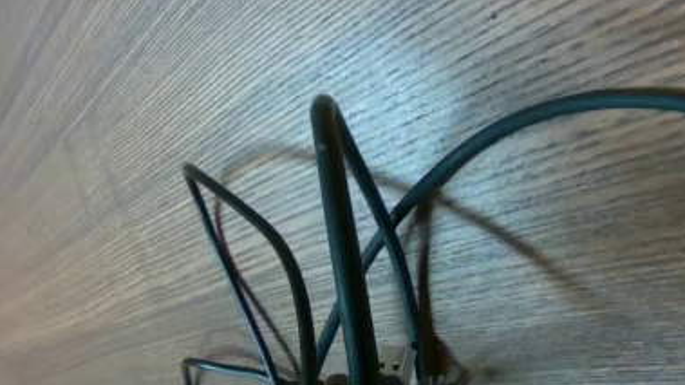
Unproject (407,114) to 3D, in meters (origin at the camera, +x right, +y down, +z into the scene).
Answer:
(0.018, -0.022, 0.162)

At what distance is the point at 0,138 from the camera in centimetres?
38.3

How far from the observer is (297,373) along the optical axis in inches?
8.64

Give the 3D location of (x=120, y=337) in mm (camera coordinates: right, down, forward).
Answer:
(-118, 77, 319)

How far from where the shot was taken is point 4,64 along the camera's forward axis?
354 millimetres

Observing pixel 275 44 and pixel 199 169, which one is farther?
pixel 199 169

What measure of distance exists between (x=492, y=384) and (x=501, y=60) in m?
0.087

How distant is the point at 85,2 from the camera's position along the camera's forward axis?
0.897 feet

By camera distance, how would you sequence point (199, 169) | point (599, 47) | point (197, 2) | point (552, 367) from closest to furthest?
point (599, 47) < point (552, 367) < point (197, 2) < point (199, 169)

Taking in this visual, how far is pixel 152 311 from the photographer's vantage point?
0.948 ft

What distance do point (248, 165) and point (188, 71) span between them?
4.7 centimetres

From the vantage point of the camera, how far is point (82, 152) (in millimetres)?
307

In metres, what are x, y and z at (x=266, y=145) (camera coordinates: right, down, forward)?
(-0.026, -0.016, 0.206)

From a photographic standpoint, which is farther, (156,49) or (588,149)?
(156,49)

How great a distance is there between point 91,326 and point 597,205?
302 millimetres

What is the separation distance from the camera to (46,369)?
412 millimetres

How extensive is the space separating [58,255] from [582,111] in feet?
1.058

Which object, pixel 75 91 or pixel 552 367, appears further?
pixel 75 91

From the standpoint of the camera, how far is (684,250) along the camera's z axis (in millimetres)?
120

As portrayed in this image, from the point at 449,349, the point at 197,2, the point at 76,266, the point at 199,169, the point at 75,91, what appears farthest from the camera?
the point at 76,266

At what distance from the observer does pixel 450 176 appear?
0.156 meters

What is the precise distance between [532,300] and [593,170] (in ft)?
0.123

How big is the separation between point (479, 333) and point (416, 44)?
8.1 centimetres
